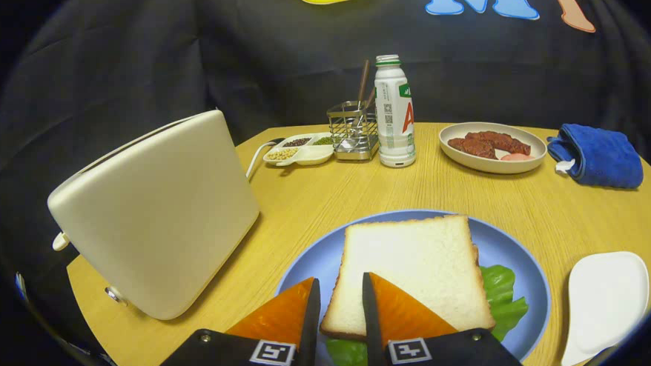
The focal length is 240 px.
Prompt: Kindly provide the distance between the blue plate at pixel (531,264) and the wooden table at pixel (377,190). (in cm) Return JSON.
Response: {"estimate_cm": 23.4}

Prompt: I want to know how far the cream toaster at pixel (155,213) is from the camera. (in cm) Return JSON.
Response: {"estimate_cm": 16.3}

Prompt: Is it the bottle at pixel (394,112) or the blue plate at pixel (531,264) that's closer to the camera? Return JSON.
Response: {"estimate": "blue plate"}

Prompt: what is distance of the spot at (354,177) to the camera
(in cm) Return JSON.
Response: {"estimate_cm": 38.2}

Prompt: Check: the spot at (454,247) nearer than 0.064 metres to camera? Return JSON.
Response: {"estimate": false}

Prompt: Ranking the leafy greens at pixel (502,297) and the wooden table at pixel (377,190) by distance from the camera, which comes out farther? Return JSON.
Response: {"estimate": "wooden table"}

